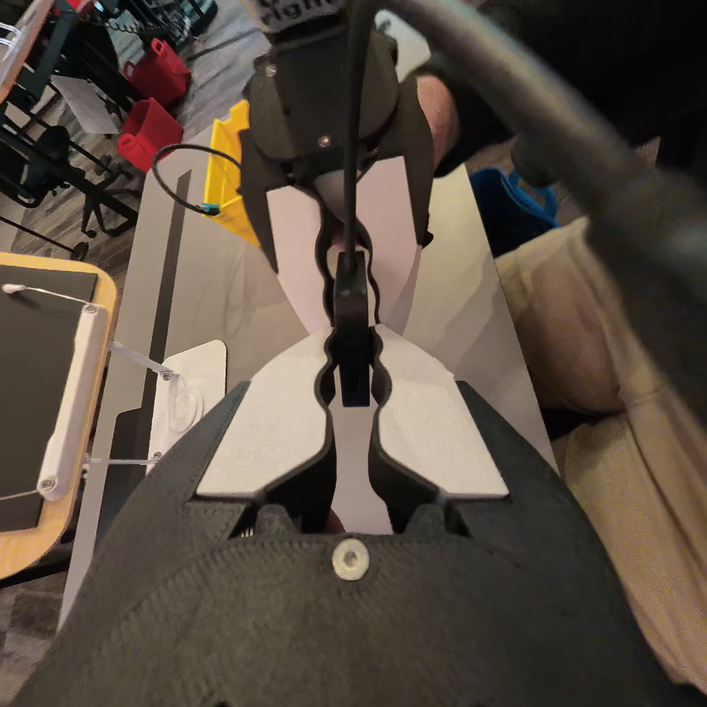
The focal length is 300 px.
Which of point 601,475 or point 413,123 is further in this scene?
point 601,475

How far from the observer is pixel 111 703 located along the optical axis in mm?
36

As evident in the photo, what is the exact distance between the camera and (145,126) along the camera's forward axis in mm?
2164

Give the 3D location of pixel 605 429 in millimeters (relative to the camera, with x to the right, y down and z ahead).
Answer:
(262, 80, 309)

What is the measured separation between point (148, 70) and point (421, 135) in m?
3.730

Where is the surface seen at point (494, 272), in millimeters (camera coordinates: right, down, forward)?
(160, -92, 336)

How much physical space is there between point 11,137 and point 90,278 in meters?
2.443

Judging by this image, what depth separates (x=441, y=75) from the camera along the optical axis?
0.650 ft

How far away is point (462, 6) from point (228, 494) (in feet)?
0.318

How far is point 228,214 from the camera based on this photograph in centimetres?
43.8

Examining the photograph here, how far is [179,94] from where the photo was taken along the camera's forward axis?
8.665ft

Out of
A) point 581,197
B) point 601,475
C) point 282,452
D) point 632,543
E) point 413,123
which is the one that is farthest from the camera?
point 601,475

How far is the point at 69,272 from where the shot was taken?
0.370 m

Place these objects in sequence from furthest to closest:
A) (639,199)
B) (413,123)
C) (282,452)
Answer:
1. (413,123)
2. (282,452)
3. (639,199)

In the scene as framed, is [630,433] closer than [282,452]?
No

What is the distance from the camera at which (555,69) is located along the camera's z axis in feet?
0.755

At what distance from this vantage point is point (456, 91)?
0.662ft

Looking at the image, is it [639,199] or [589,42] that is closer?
[639,199]

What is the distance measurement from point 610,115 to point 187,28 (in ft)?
14.674

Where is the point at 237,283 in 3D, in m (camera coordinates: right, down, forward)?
(-0.204, -0.124, 0.523)

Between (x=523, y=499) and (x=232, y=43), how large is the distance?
12.507ft

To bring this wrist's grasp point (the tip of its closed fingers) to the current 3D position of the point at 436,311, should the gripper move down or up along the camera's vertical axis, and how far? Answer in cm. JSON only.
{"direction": "up", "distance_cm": 4.0}

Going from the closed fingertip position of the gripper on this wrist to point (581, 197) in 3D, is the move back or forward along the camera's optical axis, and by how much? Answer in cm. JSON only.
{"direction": "forward", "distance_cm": 3.7}

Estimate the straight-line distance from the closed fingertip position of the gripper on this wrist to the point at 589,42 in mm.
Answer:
294

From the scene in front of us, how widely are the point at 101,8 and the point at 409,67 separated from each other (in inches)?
130.36

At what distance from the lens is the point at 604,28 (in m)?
0.216

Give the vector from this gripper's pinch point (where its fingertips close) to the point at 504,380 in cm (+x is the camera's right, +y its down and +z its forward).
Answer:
(15.3, 3.7, 15.8)
